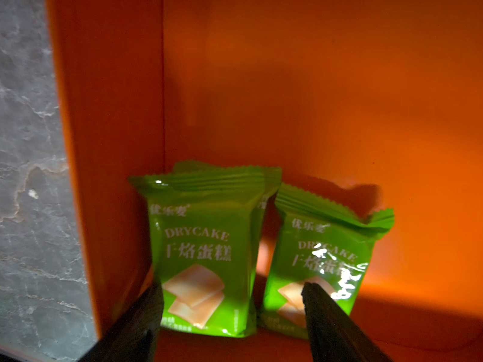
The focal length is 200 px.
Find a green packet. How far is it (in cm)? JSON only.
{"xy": [204, 205], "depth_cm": 8.3}
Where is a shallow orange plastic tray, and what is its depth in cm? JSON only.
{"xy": [371, 96], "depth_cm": 9.0}
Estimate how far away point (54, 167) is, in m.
0.13
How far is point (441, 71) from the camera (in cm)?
8.5
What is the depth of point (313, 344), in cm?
8.5
